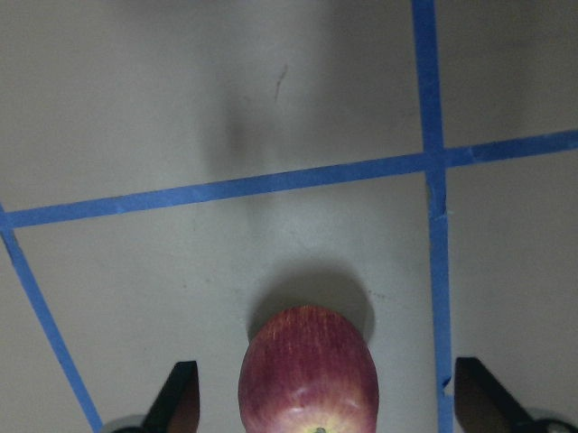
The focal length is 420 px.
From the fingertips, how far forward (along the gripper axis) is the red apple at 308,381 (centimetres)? 1.0 cm.
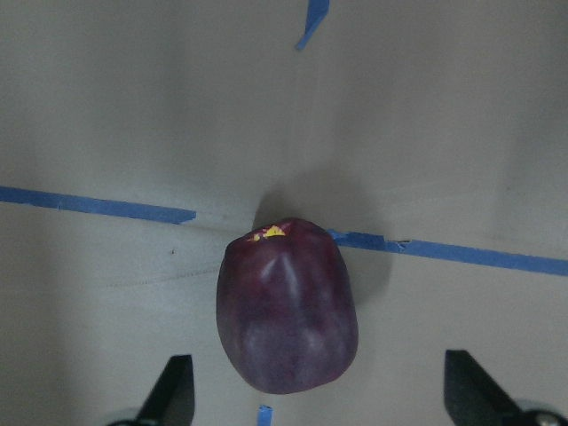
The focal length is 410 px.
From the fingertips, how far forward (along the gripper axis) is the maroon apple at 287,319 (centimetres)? 3.4 cm.
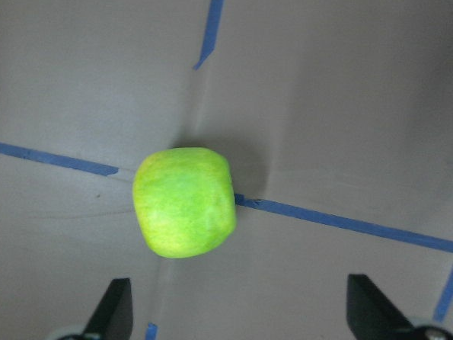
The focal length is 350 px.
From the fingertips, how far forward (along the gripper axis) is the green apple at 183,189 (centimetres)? 8.1 cm.
